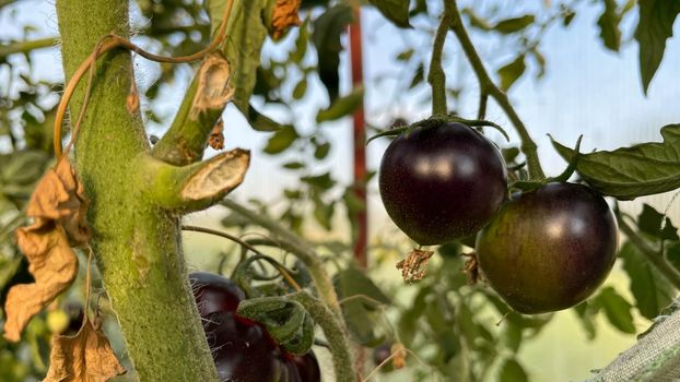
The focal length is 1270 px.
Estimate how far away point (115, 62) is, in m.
0.46
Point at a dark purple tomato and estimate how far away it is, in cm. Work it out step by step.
Location: (549, 248)
Edge pixels: (489, 283), (611, 212)
Span in the image = sqrt((611 - 489)^2 + (283 - 212)^2) = 141 px
Actual span: about 5.9 cm
Depth = focal length * actual span / span in the image = 1270 * 5.9 / 141 = 53.1 cm
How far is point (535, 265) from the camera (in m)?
0.53
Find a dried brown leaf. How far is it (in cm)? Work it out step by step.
Location: (61, 202)
Edge pixels: (49, 169), (80, 245)
Span in the image = sqrt((80 - 49)^2 + (245 - 169)^2) = 82 px
Actual span: about 2.7 cm
Depth = focal length * actual span / span in the image = 1270 * 2.7 / 82 = 41.8 cm
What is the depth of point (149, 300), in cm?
44.4
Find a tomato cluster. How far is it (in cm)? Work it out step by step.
Location: (515, 228)
Edge pixels: (386, 152), (605, 276)
Span in the image = sqrt((605 - 386)^2 + (276 - 152)^2) = 252 px
Actual span: about 10.4 cm
Depth = focal length * actual span / span in the image = 1270 * 10.4 / 252 = 52.4 cm
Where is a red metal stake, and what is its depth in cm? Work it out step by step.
Location: (360, 142)
Edge pixels: (355, 7), (362, 266)
Span in the image = sqrt((362 - 355)^2 + (266 - 7)^2) = 259 px
Actual span: about 25.2 cm
Depth = focal length * actual span / span in the image = 1270 * 25.2 / 259 = 123.6 cm
